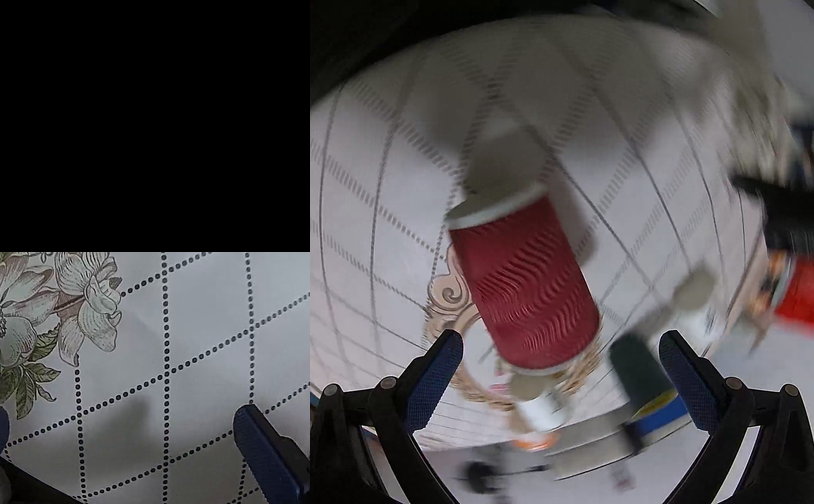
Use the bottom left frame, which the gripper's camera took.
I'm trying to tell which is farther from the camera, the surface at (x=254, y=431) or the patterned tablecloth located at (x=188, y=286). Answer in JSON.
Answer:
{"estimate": "patterned tablecloth located at (x=188, y=286)"}
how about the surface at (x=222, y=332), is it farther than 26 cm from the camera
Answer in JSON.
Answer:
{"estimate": false}
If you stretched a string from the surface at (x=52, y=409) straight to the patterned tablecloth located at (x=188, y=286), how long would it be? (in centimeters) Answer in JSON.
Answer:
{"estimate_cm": 11.6}
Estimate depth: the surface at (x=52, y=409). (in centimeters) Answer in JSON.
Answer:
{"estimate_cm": 17.8}
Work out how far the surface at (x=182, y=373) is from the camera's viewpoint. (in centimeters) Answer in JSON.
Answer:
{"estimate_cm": 17.7}
